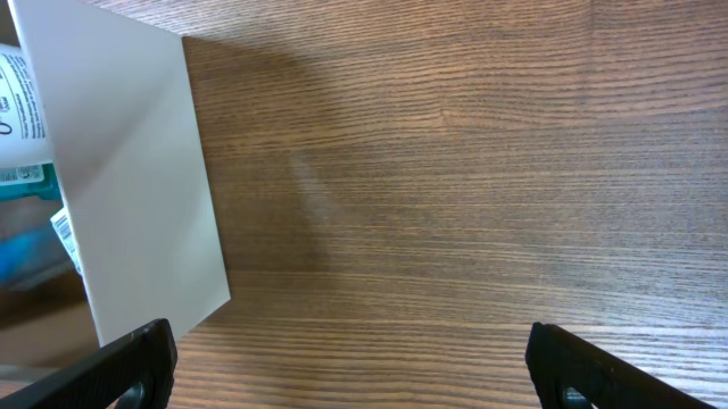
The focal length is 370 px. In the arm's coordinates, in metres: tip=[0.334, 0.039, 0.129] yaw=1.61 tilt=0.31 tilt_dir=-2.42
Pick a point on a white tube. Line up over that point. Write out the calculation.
White tube: at (24, 142)
Where the gripper would land: (407, 218)
Gap right in the image ~ -0.158 m
Gap up in the image ~ 0.048 m
Image right, in the arm's axes = (cos(yaw), sin(yaw)) = (cos(1.61), sin(1.61)) = (-0.039, 0.999)
Image up, in the arm's axes = (-sin(yaw), cos(yaw)) = (-0.999, -0.039)
Move = gap right * image right + gap up * image up = -0.158 * (-0.039, 0.999) + 0.048 * (-0.999, -0.039) = (-0.042, -0.160) m
New position = tip + move = (0.334, 0.039) + (-0.042, -0.160) = (0.292, -0.121) m
Distance to move = sqrt((-0.042)**2 + (-0.160)**2) = 0.165 m
Lined up already (within 0.02 m)? 0.165 >= 0.02, so no
